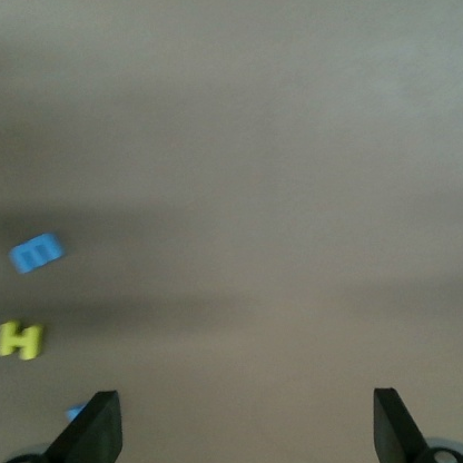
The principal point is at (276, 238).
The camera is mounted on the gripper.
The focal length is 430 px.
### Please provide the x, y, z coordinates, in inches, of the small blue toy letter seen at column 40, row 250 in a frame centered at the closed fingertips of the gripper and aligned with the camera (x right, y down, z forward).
(-7.5, -1.9, 7.9)

